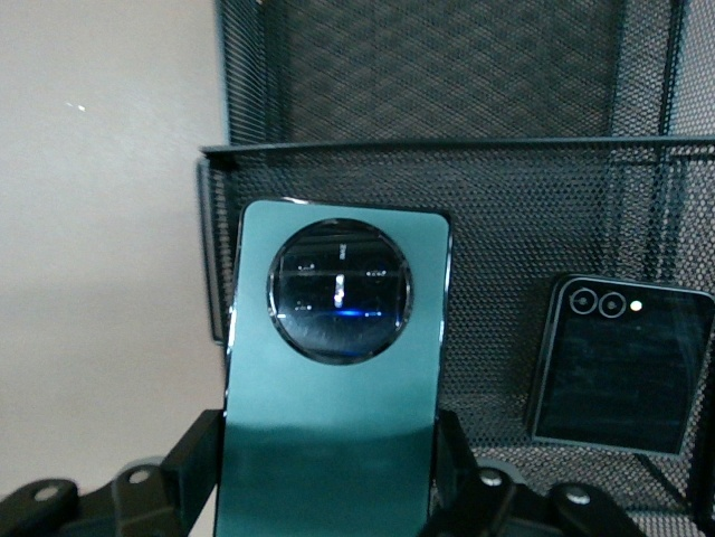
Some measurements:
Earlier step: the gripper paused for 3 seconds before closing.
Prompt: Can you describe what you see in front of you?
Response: A teal phone with a large round camera module is between my black gripper fingers, back side facing me. To its right, a smaller black phone with two lenses and a lit flash rests in a black mesh basket. A plain pale surface fills the left side of the view.

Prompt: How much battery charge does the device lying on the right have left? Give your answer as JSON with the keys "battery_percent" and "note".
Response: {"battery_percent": null, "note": "I can't tell the battery level from this photo."}

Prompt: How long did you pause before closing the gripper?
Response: 3 seconds

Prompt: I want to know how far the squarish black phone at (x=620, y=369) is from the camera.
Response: 20 cm

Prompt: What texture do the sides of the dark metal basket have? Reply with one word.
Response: Mesh

